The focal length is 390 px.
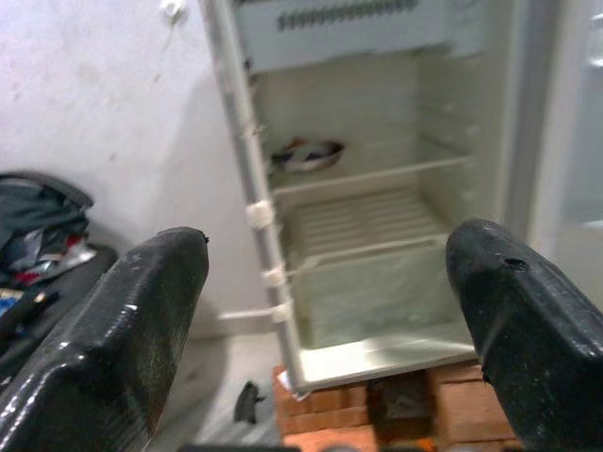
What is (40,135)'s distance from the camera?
975 millimetres

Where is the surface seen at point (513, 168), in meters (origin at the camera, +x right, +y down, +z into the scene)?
(0.332, -0.089, 0.601)

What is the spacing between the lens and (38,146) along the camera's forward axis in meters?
0.989

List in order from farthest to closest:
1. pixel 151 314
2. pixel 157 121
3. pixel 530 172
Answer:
pixel 157 121 → pixel 530 172 → pixel 151 314

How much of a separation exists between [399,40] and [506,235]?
1.958 feet

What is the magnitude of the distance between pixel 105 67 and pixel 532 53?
0.881m

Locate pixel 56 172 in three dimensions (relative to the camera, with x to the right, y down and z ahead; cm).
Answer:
(-66.1, -13.8, 102.2)

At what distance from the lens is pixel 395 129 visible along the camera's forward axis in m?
0.905

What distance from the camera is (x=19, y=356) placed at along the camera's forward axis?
0.722 metres

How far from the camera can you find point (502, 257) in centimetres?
7.7

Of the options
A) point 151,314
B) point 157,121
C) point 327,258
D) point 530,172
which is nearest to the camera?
point 151,314

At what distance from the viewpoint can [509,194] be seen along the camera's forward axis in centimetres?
62.0

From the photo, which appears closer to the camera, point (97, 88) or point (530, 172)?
point (530, 172)

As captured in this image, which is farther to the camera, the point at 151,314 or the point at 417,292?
the point at 417,292

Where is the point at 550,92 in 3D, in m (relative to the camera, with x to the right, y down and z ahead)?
(0.322, -0.170, 0.493)

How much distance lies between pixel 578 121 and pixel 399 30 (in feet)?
0.934

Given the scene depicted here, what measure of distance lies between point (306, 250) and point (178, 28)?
0.581 meters

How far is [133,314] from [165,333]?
0.013 metres

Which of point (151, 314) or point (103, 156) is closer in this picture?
point (151, 314)

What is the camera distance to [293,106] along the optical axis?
34.40 inches

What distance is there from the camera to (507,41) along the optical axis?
552mm

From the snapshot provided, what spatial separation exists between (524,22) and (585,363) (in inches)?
23.95

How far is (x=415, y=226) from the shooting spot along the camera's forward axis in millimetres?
837
